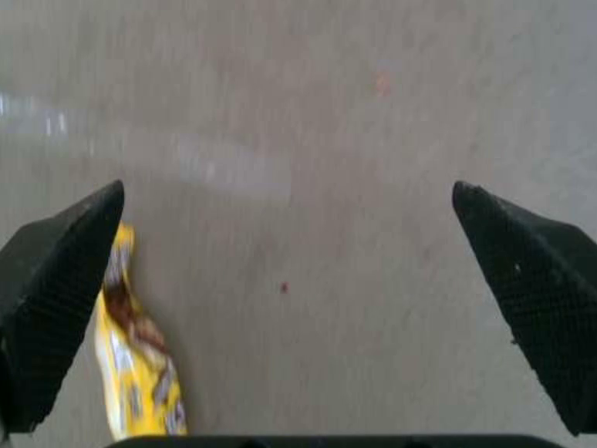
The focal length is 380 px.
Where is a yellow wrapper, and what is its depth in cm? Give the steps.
Position in the image: (144, 405)
Opposite edges: (95, 339), (156, 328)
Size in the image = sqrt((156 - 95)^2 + (339 - 328)^2) = 62 px
True size: about 5.8 cm
Distance from the camera = focal length * true size / size in the image = 380 * 5.8 / 62 = 35.5 cm
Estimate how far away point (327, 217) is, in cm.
43.0
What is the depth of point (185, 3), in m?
0.56
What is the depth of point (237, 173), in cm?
45.4
